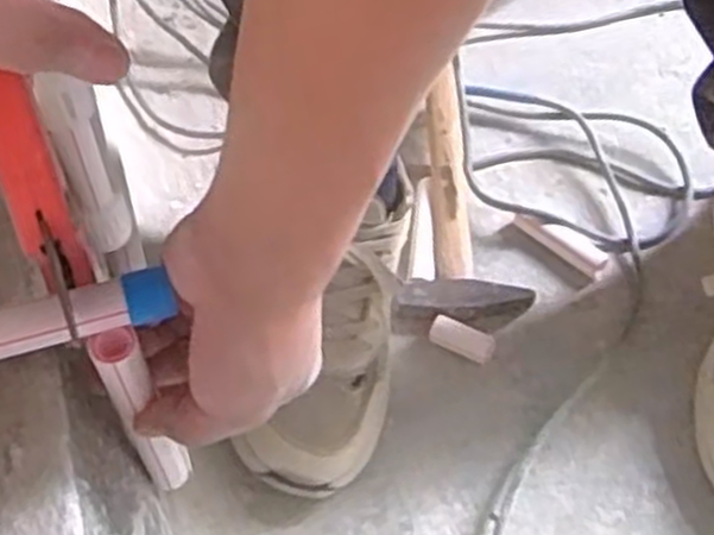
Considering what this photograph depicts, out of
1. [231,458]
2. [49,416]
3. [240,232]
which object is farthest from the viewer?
[231,458]

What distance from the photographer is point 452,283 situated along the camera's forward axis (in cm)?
67.6

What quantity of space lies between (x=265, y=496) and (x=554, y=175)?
1.148ft

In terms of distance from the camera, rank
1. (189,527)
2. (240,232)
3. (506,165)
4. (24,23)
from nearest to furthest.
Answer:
(24,23) → (240,232) → (189,527) → (506,165)

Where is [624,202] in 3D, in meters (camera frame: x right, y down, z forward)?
(0.213, -0.052, 0.736)

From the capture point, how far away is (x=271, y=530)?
591mm

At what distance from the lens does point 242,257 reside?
35.6 centimetres

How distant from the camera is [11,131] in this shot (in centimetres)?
33.8

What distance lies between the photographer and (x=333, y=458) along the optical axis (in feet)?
1.910

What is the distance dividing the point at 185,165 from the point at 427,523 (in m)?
0.369

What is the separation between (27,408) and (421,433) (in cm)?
30.6

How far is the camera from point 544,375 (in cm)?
66.5

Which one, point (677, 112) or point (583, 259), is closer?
point (583, 259)

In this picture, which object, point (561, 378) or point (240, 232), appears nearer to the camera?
point (240, 232)

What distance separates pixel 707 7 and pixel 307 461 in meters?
0.348

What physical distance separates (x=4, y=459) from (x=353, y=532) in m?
0.267

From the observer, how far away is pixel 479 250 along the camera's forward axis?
721 mm

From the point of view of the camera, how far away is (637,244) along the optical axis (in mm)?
712

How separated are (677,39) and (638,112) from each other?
9.7cm

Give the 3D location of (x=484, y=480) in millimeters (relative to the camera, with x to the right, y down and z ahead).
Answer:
(83, 139, 616)

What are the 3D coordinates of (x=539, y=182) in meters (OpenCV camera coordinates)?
(0.151, -0.070, 0.761)

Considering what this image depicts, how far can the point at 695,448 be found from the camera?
2.045 ft

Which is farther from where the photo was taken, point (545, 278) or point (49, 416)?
point (545, 278)
